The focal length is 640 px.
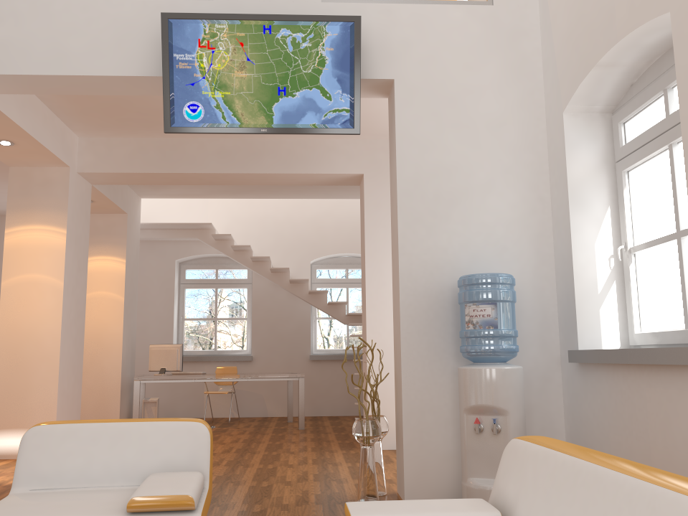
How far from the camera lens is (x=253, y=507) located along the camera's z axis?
4.16 meters

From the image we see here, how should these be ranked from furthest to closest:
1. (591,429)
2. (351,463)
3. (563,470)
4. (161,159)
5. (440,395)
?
1. (161,159)
2. (351,463)
3. (440,395)
4. (591,429)
5. (563,470)

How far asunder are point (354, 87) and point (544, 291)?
6.50 feet

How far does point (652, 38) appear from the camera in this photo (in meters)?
3.59

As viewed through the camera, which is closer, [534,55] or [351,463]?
[534,55]

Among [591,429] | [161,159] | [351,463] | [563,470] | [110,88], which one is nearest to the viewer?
[563,470]

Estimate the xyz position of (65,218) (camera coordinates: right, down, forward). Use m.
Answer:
(-2.92, -0.41, 6.64)

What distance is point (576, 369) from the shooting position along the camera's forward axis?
13.8 feet

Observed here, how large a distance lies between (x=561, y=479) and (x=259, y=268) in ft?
27.7

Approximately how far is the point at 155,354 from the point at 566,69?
658 cm

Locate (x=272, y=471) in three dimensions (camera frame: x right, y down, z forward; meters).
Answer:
(-0.62, 1.84, 5.47)

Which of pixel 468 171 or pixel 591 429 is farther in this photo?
pixel 468 171

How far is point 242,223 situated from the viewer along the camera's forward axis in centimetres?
1095

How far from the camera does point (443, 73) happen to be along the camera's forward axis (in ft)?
15.5

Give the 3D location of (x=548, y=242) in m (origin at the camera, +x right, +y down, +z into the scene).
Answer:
(1.47, -0.11, 4.58)

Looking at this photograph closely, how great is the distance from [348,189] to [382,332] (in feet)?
10.1

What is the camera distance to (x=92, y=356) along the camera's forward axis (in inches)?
339

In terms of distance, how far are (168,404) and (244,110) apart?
7187 mm

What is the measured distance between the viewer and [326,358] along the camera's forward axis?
1061cm

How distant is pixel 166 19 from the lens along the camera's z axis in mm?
4387

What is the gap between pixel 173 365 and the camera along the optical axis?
28.4 feet

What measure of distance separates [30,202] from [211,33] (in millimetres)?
3396

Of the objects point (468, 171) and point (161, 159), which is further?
point (161, 159)
